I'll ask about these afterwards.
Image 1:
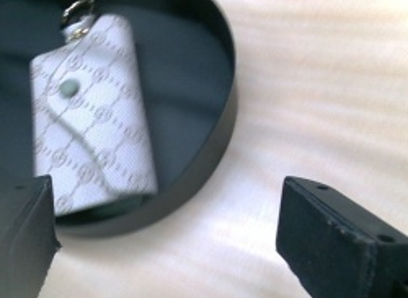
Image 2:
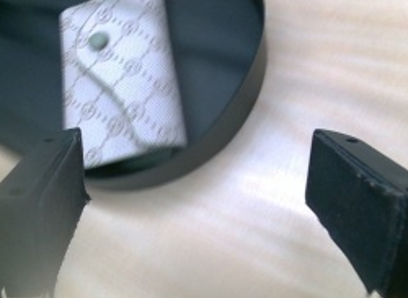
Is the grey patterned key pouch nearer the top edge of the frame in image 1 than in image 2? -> No
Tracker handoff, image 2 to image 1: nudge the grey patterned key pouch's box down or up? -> Down
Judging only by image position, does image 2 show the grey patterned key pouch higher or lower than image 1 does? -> Higher
